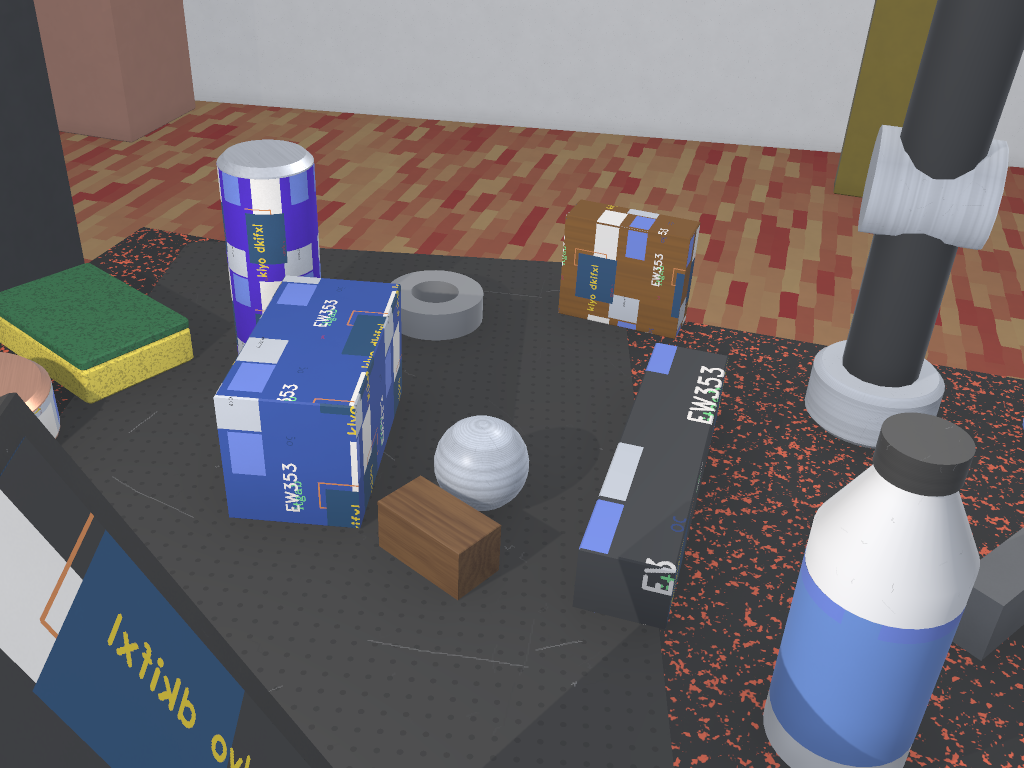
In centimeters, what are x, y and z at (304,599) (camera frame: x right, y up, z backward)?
(-9.5, -9.8, -47.0)

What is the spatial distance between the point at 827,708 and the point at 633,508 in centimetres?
13.1

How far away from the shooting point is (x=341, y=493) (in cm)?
50.1

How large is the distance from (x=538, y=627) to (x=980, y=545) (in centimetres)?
23.7

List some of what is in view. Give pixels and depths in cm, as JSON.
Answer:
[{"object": "ball", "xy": [482, 462], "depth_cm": 49.9}]

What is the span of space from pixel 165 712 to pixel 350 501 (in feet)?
0.788

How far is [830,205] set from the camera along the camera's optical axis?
2964mm

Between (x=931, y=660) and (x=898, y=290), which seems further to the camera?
(x=898, y=290)

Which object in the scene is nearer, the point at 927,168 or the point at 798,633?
the point at 798,633

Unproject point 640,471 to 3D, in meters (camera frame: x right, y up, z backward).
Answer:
(0.063, -0.043, -0.504)

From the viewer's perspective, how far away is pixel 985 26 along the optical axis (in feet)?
1.511

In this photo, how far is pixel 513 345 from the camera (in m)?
0.673

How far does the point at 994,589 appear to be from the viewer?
0.448 meters

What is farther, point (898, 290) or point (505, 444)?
point (898, 290)

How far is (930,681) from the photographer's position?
0.372 metres

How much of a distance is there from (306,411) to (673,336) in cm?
29.6

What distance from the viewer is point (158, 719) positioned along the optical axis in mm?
261

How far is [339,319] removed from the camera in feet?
1.778
